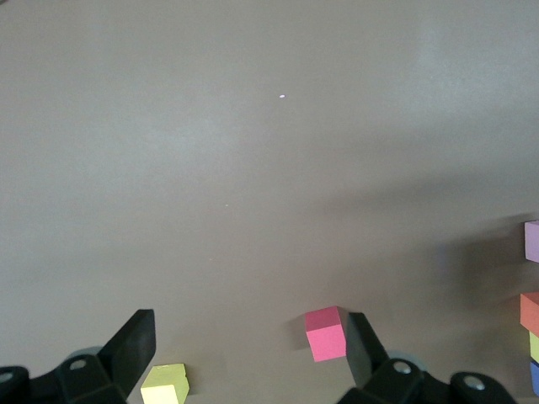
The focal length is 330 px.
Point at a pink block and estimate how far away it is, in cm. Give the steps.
Location: (324, 330)
Opposite edges: (319, 309), (331, 358)
Size in the image = sqrt((331 - 319)^2 + (358 - 309)^2) = 50 px
True size ≈ 8.2 cm
Depth = focal length * true size / size in the image = 330 * 8.2 / 50 = 54.1 cm
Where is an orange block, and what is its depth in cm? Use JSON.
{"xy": [526, 305], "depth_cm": 55.9}
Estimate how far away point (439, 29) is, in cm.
49.4
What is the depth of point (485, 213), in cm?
54.5
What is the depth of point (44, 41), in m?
0.53
